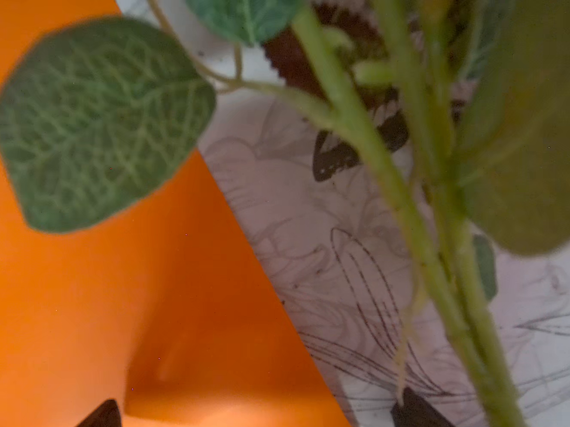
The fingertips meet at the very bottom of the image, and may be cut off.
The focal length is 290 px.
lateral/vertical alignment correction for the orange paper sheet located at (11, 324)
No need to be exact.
left 9 cm / up 2 cm
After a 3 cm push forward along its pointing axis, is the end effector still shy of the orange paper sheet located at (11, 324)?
no
